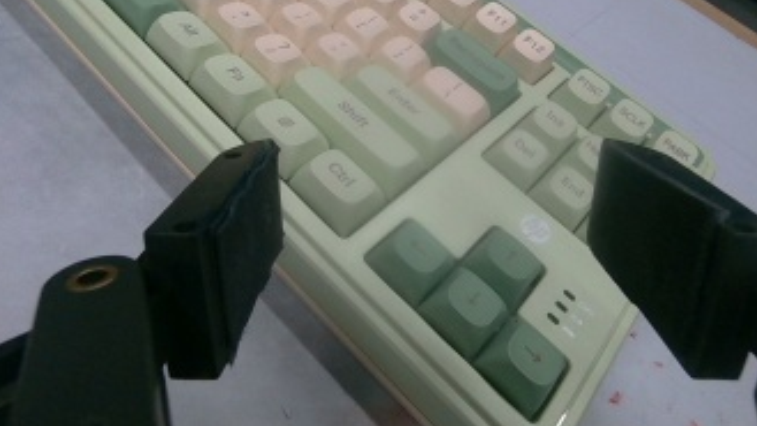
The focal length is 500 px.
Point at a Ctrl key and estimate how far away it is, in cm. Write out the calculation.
Position in the image: (332, 185)
Opposite edges: (308, 161), (366, 219)
Apparent size = √((366 − 308)² + (219 − 161)²) = 82 px
True size ≈ 2.3 cm
Distance = focal length × true size ÷ apparent size = 500 × 2.3 ÷ 82 = 14.0 cm
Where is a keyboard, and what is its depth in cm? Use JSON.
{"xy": [247, 3], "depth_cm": 18.0}
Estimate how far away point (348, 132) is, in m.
0.150
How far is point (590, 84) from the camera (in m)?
0.190
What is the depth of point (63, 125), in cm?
15.6
